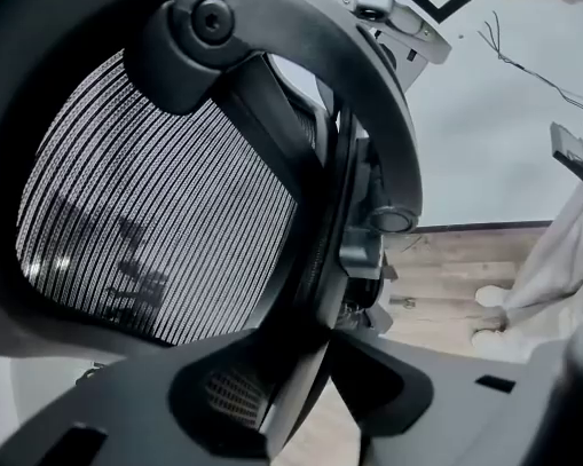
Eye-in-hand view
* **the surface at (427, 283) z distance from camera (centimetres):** 72
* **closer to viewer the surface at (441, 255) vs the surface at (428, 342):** surface at (428, 342)
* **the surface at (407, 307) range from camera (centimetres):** 73
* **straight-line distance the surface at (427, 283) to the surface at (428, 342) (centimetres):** 30
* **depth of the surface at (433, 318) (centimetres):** 63
